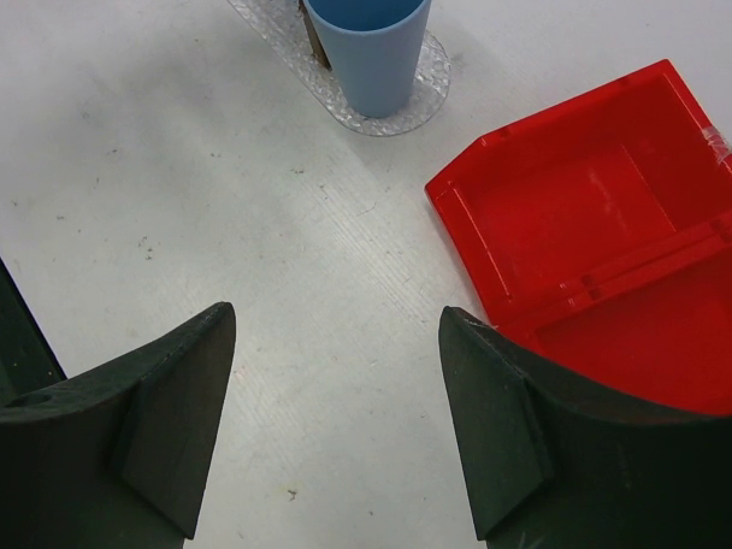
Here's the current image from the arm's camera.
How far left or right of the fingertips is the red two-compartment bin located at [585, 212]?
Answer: right: 198 mm
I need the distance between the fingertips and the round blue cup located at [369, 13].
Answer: 312 mm
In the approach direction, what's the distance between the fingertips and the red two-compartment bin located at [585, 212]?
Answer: 192 mm
